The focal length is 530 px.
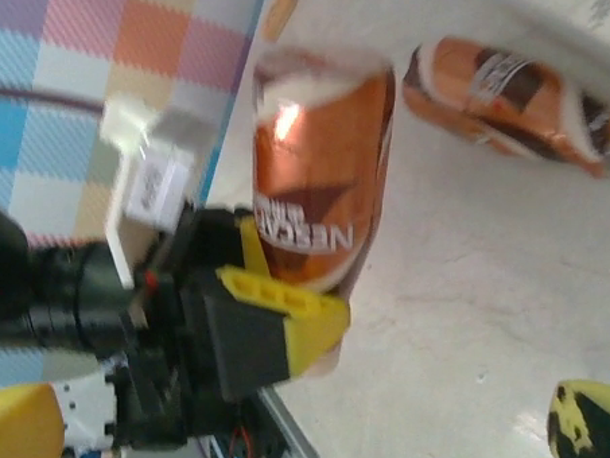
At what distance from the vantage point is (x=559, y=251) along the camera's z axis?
1.014 feet

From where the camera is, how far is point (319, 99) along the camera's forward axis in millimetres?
190

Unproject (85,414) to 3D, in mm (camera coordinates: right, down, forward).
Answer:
(-202, 171, 487)

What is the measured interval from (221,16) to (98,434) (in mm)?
553

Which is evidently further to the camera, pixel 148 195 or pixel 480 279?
pixel 480 279

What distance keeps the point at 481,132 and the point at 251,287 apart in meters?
0.17

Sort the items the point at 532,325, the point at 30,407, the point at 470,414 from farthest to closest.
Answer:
the point at 470,414, the point at 532,325, the point at 30,407

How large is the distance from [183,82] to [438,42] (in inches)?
19.59

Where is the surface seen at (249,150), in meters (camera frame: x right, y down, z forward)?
(-0.070, -0.101, 0.671)

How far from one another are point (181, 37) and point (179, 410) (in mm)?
486

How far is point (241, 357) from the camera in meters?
0.23

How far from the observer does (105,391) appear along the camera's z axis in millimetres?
501

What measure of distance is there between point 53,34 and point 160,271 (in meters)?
0.55

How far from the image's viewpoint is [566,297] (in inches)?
11.90

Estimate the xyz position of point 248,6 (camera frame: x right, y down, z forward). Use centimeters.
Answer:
(-8.1, -32.0, 74.6)

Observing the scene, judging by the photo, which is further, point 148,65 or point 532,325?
point 148,65

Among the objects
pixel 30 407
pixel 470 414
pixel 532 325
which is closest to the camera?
pixel 30 407

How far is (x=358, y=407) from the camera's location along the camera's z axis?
0.44 m

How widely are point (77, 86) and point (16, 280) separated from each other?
1.701ft

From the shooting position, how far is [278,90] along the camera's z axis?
0.635 ft

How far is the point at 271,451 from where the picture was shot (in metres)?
0.53

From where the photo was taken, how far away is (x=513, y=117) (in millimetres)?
286
